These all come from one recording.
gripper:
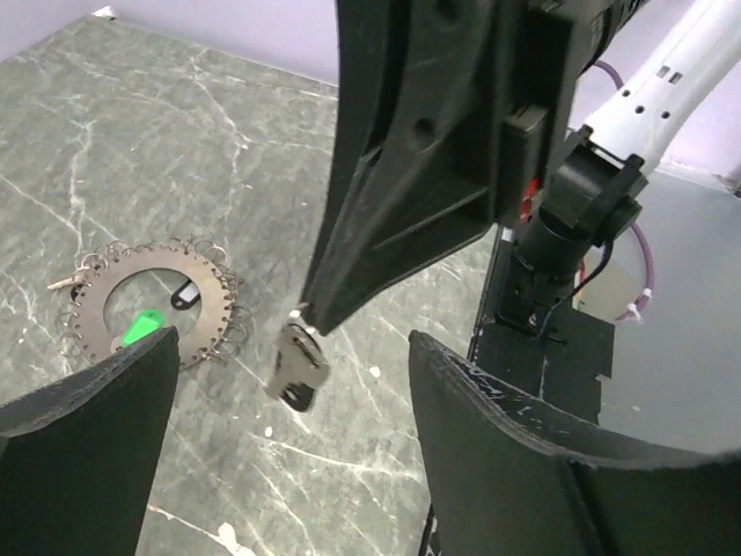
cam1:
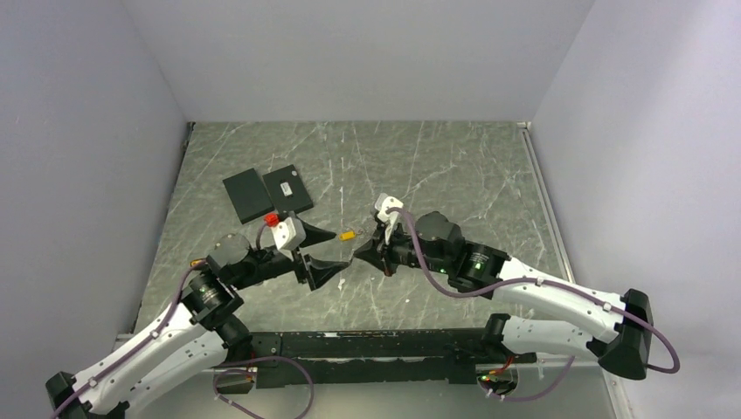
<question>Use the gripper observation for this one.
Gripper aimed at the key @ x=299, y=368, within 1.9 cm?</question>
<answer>No.</answer>
